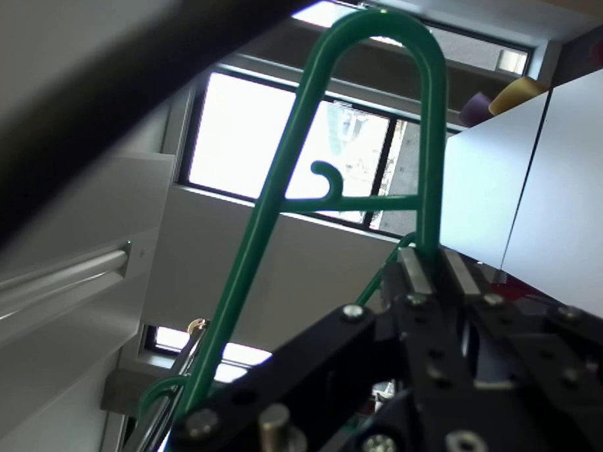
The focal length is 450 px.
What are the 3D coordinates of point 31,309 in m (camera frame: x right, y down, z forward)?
(-0.994, 0.309, 1.762)

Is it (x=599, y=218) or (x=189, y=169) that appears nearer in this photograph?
(x=599, y=218)

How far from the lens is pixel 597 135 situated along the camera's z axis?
4.356 ft

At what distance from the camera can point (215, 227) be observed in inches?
147.70

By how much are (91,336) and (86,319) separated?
5.89 inches

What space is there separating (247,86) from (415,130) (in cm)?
148.7

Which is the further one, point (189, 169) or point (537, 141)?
point (189, 169)

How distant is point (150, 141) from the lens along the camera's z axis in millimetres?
3455

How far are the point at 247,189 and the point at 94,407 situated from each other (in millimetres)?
2143

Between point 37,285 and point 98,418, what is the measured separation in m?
2.642

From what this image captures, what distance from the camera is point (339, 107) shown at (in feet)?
12.602

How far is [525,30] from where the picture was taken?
3.275m

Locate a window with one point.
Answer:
(236, 133)

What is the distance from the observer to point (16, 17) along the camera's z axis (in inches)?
71.00

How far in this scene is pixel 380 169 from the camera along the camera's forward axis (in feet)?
12.701

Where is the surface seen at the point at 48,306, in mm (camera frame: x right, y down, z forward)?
(-988, 318, 1867)

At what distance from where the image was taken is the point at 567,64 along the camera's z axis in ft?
10.345

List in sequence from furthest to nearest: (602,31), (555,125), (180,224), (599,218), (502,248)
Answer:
1. (180,224)
2. (602,31)
3. (502,248)
4. (555,125)
5. (599,218)
